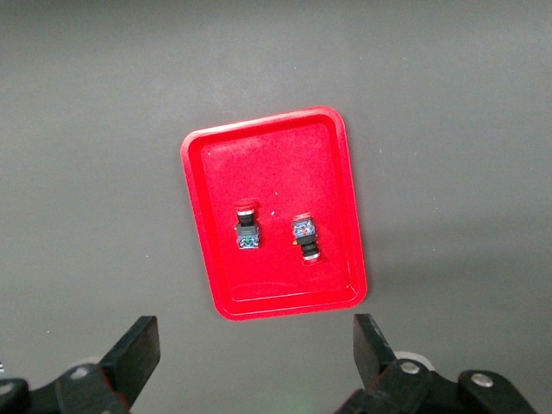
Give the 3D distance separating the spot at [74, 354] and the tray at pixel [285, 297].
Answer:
About 45.1 cm.
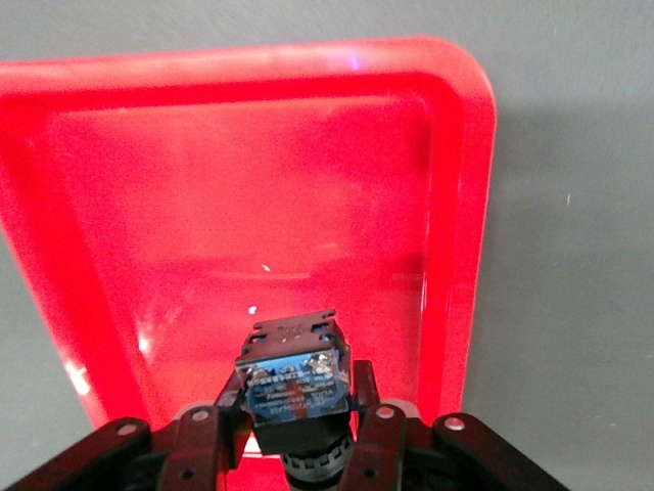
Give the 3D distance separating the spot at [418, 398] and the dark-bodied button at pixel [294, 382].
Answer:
About 18.7 cm.
